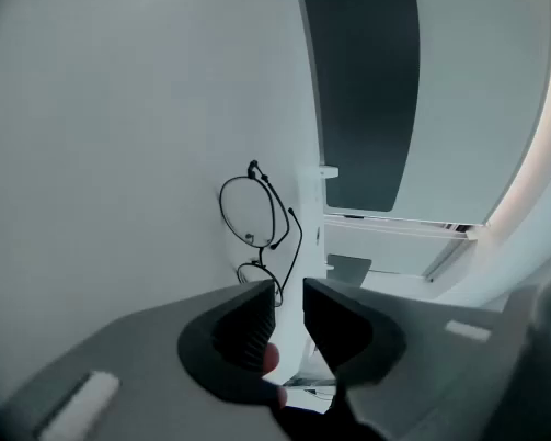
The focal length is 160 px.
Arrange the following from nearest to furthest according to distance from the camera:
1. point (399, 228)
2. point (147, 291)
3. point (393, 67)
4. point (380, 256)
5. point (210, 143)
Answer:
point (147, 291), point (210, 143), point (393, 67), point (399, 228), point (380, 256)

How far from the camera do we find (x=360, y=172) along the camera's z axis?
1.452ft

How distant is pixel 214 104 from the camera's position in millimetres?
94

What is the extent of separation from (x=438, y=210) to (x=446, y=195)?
8.1 centimetres

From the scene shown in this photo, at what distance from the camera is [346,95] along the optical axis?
0.30 meters

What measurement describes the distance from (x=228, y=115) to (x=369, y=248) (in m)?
1.23

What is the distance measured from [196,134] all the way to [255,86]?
9.2 cm

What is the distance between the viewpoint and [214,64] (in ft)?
0.27

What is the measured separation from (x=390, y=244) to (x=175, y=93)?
48.84 inches

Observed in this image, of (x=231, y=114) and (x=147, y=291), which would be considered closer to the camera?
(x=147, y=291)

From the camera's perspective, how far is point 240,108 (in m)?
0.12

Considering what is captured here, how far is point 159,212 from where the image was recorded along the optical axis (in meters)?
0.08

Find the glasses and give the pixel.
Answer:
(252,212)

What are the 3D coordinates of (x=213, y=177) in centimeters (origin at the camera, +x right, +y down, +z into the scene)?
(-4.3, -2.9, 10.8)

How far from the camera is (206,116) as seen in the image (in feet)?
0.30

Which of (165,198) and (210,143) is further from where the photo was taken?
(210,143)

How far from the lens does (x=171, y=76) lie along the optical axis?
62 millimetres

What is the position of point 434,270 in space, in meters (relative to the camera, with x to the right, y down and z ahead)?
(1.259, 0.443, 0.981)
